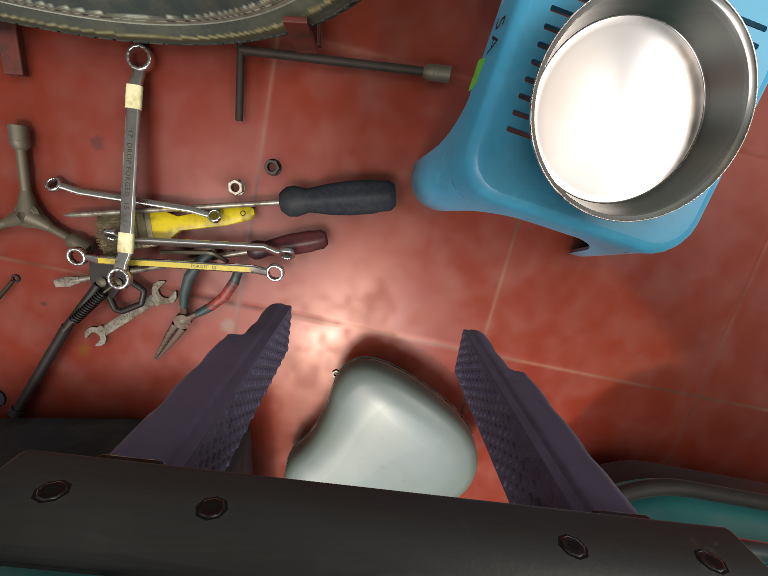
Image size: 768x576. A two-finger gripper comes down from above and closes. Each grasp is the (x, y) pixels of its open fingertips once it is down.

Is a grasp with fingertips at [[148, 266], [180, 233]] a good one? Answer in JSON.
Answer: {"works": false, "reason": "finger_hits_object"}

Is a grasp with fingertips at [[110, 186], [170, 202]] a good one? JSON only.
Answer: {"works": true}

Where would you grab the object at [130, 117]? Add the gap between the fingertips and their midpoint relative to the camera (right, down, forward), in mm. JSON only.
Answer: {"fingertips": [[179, 271], [181, 228]], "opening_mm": 50, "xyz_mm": [-231, -43, 468]}

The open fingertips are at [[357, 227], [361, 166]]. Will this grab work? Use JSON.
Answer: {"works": true}

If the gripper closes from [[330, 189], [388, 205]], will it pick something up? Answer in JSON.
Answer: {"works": false, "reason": "too_narrow"}

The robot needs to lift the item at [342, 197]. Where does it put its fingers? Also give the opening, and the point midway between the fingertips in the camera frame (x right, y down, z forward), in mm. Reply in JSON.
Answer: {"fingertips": [[337, 171], [340, 223]], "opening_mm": 56, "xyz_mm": [-50, -100, 457]}

